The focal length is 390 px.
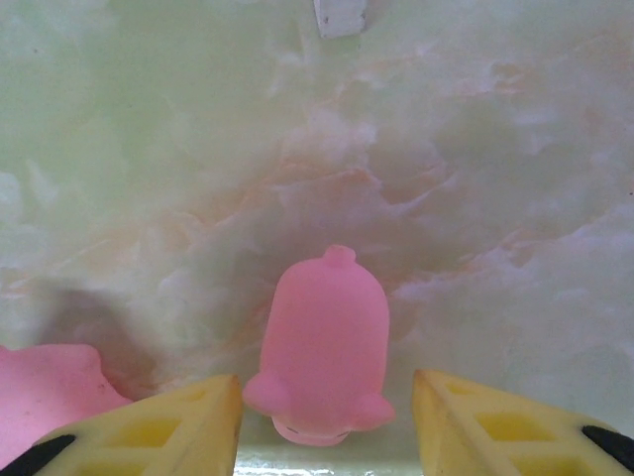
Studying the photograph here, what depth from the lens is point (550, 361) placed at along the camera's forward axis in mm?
107

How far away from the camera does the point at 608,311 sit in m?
0.108

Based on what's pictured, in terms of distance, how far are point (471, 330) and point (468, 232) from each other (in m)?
0.028

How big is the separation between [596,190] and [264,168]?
0.313ft

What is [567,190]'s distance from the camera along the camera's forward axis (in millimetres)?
109

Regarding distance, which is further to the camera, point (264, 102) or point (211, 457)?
point (264, 102)

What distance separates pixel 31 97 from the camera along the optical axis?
113mm

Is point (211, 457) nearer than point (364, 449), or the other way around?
point (211, 457)

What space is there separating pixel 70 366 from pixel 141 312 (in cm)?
2.2

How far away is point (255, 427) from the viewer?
0.108m

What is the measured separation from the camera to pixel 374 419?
0.083m

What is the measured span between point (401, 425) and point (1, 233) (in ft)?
0.419

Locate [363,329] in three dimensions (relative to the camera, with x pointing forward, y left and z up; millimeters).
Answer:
(87, -10, -21)

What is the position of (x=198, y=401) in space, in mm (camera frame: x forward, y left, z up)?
(75, 24, -32)

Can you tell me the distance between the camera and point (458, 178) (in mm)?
110

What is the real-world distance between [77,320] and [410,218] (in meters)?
0.100

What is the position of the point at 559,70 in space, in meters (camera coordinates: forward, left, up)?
(0.111, -0.070, 0.049)

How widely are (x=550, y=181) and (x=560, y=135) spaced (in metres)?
0.014

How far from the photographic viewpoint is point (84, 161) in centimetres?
11.2

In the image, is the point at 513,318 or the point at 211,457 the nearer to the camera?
the point at 211,457

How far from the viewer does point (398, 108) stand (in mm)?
111
